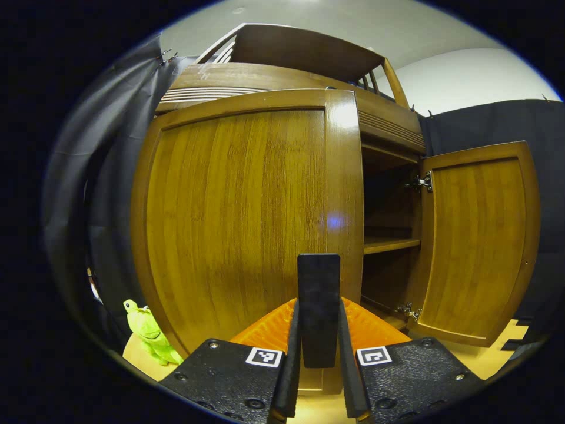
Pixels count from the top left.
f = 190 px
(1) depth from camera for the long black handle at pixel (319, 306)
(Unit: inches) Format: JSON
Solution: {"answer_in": 4.2}
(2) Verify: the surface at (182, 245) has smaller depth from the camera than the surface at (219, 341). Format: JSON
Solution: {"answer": false}
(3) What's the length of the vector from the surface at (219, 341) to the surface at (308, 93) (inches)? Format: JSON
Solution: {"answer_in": 9.3}
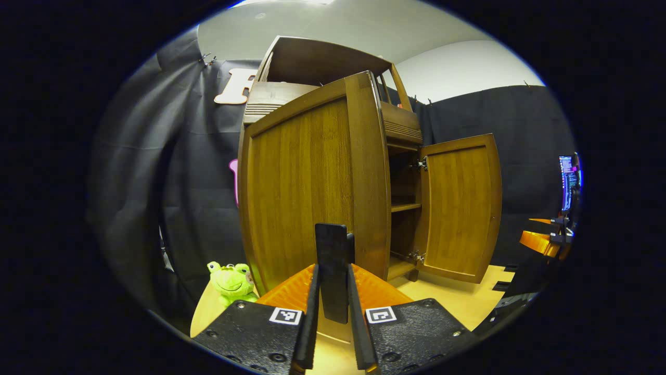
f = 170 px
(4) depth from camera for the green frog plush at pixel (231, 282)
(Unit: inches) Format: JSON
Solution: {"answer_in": 13.3}
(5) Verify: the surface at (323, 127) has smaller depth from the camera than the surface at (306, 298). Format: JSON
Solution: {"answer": false}
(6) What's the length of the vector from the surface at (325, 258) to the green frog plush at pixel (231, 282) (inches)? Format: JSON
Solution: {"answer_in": 16.3}
